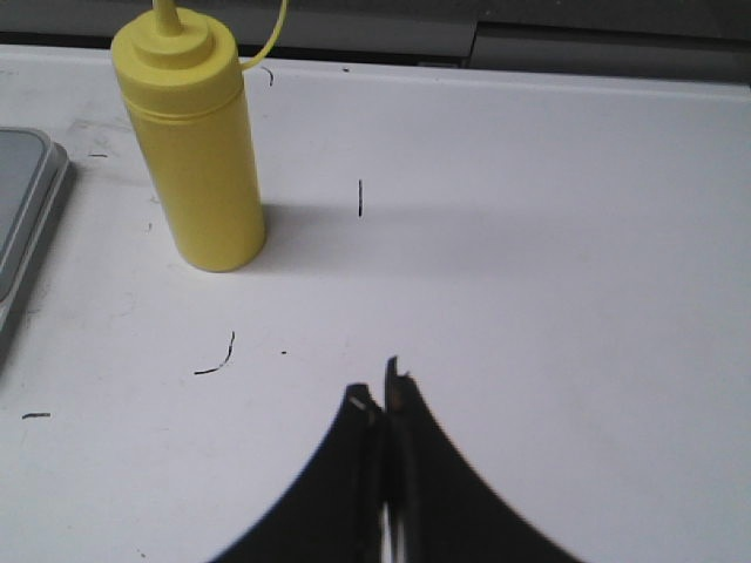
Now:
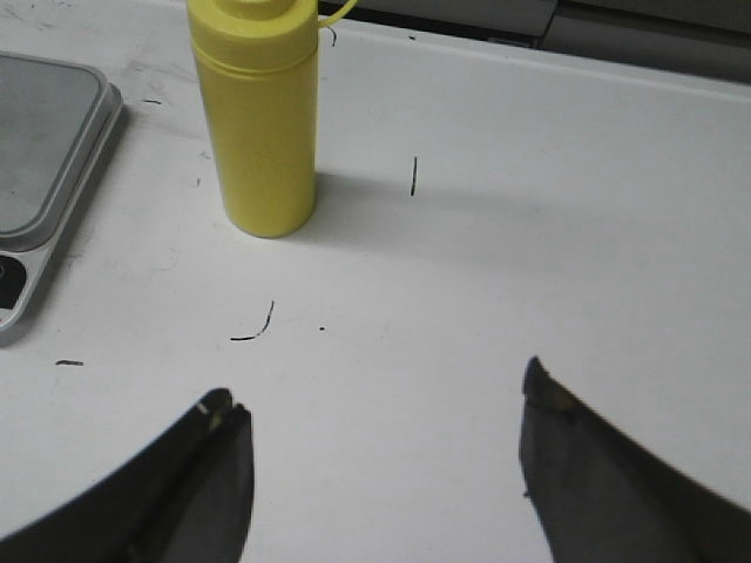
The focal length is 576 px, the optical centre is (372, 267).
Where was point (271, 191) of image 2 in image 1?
[219, 227]
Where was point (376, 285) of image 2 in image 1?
[332, 306]
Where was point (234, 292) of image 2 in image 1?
[194, 328]
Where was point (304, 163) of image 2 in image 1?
[247, 198]
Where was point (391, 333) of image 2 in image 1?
[350, 350]
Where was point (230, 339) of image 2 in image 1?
[194, 373]
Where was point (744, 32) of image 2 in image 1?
[652, 32]
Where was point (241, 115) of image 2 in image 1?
[178, 158]
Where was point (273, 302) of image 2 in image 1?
[234, 332]
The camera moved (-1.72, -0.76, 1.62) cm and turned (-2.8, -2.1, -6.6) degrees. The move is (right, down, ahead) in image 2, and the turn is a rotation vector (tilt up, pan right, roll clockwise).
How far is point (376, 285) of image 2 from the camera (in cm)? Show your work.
Same point in image 1: (332, 306)
Lens distortion: small
Without the rotation = (332, 306) rotated by (2.8, 2.1, 6.6) degrees = (351, 274)
Parallax in x = 351 − 376 = -25 px
Pixels from centre = 351 − 372 = -21 px
Depth = (focal length × move right − pixels from centre × move ahead) / parallax = (576 × (-1.72) − (-21) × 1.62) / (-25) = (-990.72 − (-34.02)) / (-25) = -956.7 / (-25) = 38.3 cm
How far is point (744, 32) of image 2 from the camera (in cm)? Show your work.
Same point in image 1: (652, 32)
Lens distortion: small
Without the rotation = (652, 32) rotated by (2.8, 2.1, 6.6) degrees = (713, 30)
Parallax in x = 713 − 744 = -31 px
Pixels from centre = 713 − 372 = 341 px
Depth = (focal length × move right − pixels from centre × move ahead) / parallax = (576 × (-1.72) − 341 × 1.62) / (-31) = (-990.72 − 552.42) / (-31) = -1543.14 / (-31) = 49.8 cm
